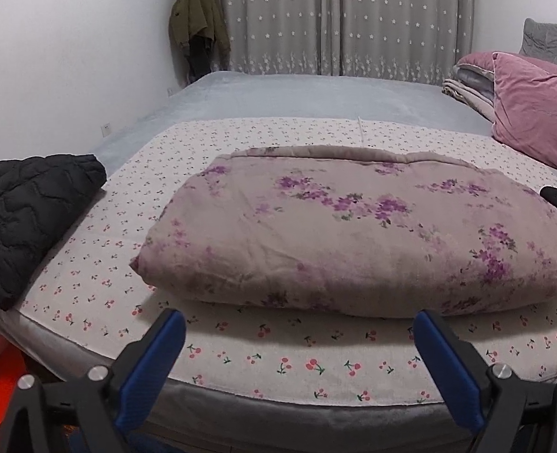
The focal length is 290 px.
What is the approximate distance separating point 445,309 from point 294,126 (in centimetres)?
61.9

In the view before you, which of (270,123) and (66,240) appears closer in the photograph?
(66,240)

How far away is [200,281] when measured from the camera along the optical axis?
255 millimetres

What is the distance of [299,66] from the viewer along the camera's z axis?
219.9cm

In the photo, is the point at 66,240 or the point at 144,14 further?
the point at 144,14

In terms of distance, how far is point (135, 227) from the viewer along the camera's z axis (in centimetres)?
43.6

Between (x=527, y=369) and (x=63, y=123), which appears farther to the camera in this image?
(x=63, y=123)

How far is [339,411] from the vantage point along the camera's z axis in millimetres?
203

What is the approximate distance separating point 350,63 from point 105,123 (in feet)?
6.273

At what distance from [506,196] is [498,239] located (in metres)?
0.113

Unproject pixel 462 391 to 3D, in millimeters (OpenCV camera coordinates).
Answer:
(56, 51, 65)

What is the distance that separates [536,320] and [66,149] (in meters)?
1.835

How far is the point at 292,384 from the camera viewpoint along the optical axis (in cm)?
22.7

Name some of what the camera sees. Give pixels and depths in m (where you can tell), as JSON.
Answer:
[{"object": "olive jacket", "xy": [197, 21], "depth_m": 1.802}, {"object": "bed", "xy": [263, 421], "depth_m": 0.213}, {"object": "floral quilt", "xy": [357, 237], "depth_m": 0.257}, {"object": "folded black quilted jacket", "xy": [14, 223]}, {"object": "white cherry-print sheet", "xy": [301, 360], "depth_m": 0.248}]

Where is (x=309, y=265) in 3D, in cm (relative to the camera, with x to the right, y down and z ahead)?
(2.6, 3.3, 24.5)

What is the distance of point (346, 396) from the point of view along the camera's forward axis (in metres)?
0.211

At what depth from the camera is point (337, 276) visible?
23.7 cm

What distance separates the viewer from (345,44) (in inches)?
79.15
